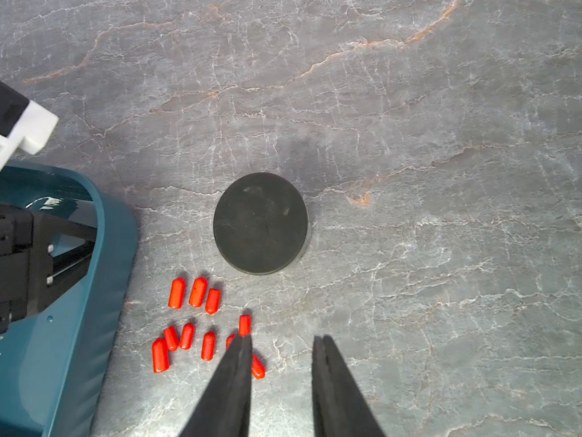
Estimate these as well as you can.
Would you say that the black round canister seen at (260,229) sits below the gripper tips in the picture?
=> no
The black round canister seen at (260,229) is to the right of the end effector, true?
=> no
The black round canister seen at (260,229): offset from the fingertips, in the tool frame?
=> 15 mm left, 32 mm down and 114 mm forward
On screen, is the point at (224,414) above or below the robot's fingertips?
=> below
